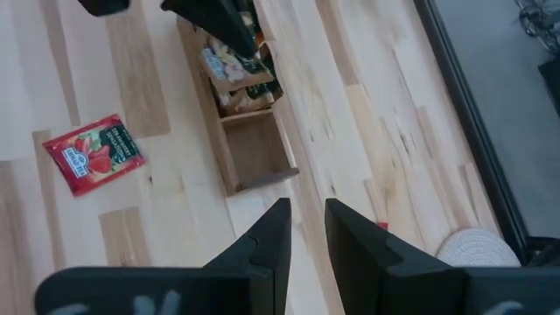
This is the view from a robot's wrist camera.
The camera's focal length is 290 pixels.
Is the target, the wooden tray near 249,143, left or right of where the fingers are?
Answer:
left
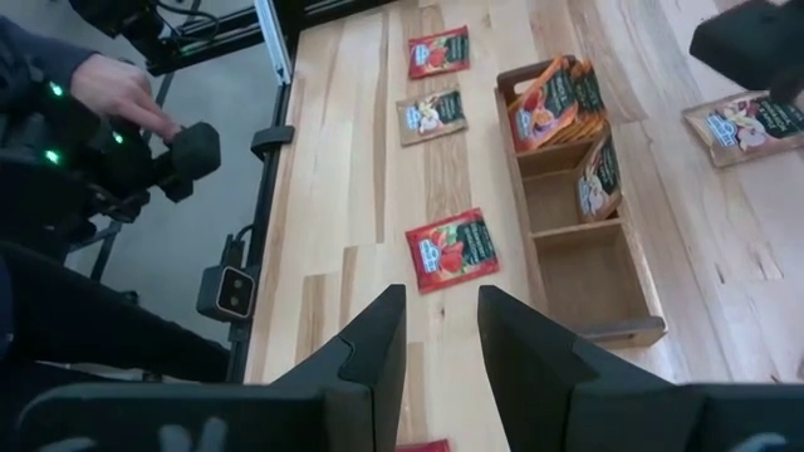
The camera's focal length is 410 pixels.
Is the target, the red sachet near 450,245, left or right of where the fingers are?
Answer:
right
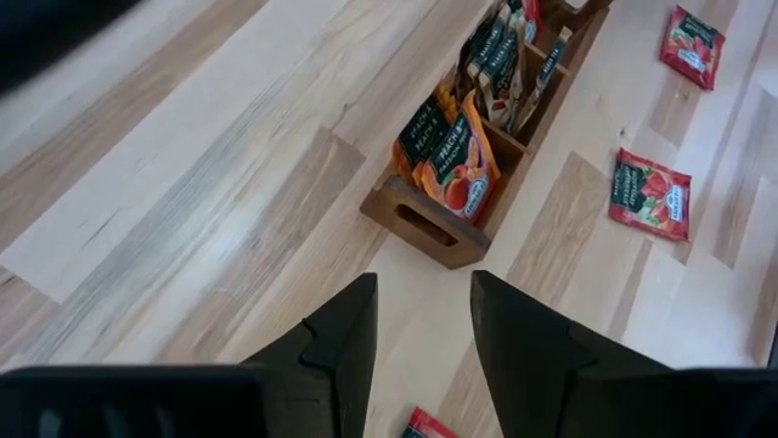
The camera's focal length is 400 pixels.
Is the target, the red sachet near 652,189, left or right of where the fingers are?
Answer:
right
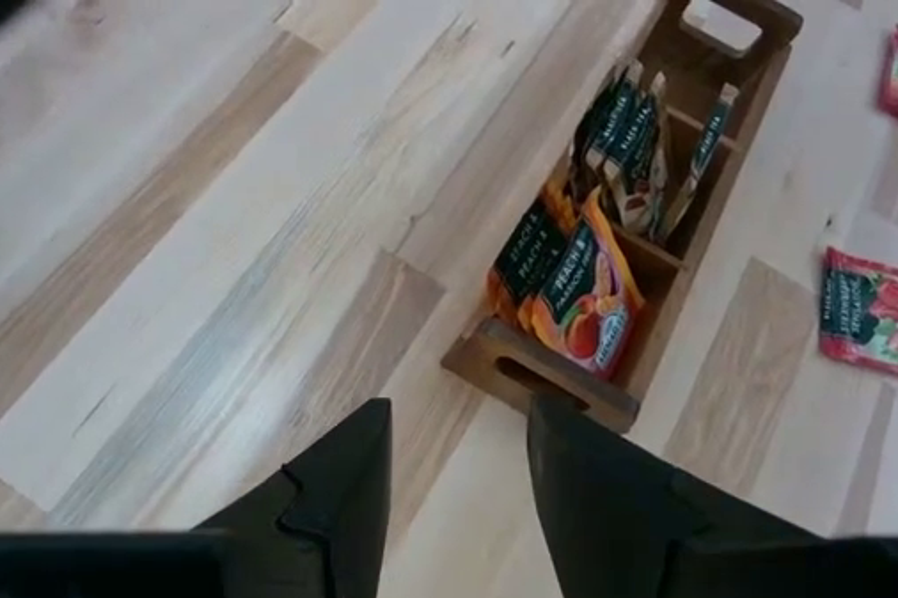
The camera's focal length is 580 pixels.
Is the target, the red sachet near 888,304, left or right of where the fingers are?
Answer:
right
